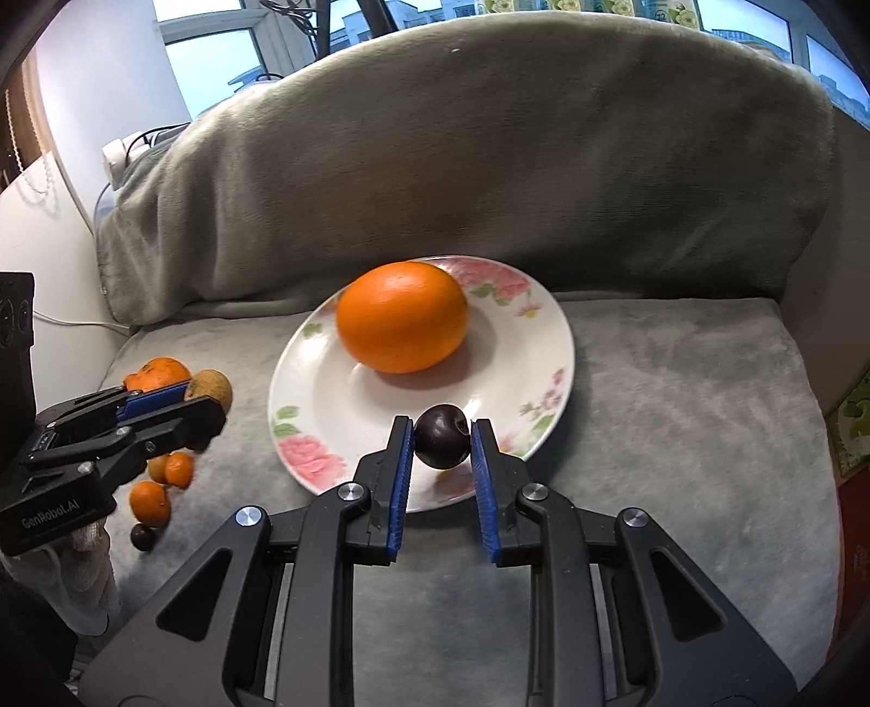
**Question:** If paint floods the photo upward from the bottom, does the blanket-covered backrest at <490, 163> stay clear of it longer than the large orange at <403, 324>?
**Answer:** yes

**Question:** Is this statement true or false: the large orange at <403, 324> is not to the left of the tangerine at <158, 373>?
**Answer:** true

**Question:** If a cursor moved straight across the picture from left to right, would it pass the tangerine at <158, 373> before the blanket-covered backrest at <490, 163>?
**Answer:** yes

